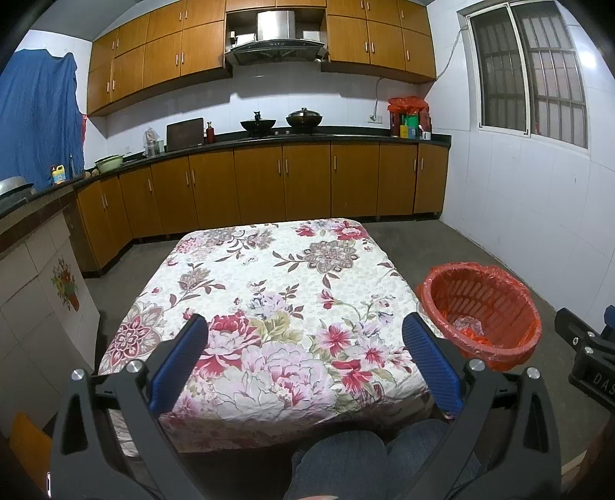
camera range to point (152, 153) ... 1.83 m
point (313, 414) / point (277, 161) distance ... 1.75 m
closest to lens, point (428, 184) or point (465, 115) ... Point (465, 115)
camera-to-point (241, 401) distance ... 0.23 m
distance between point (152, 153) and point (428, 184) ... 2.68 m
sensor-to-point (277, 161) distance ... 1.72 m
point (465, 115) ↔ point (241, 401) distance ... 2.32 m
